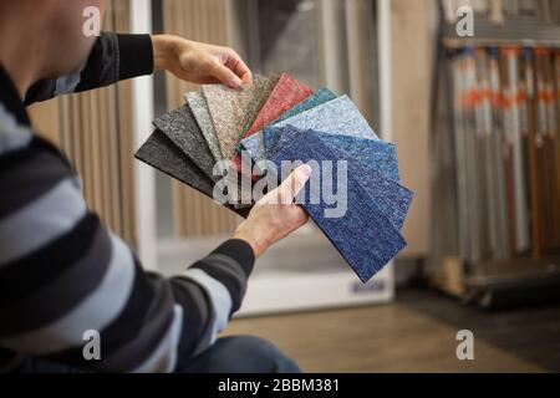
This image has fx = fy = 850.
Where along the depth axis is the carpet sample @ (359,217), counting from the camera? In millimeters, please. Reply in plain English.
From the lens, the carpet sample @ (359,217) is about 1109 mm away.
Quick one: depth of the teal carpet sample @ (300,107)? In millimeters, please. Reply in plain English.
The teal carpet sample @ (300,107) sits 1177 mm from the camera.
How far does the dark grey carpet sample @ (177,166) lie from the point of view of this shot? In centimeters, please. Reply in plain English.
The dark grey carpet sample @ (177,166) sits 116.5 cm from the camera.
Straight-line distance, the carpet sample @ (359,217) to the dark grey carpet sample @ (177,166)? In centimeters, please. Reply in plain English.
The straight-line distance between the carpet sample @ (359,217) and the dark grey carpet sample @ (177,166) is 25.9 cm.
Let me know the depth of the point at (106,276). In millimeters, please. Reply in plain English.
From where the picture was taken, the point at (106,276) is about 870 mm away.
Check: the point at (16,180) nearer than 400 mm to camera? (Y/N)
N.
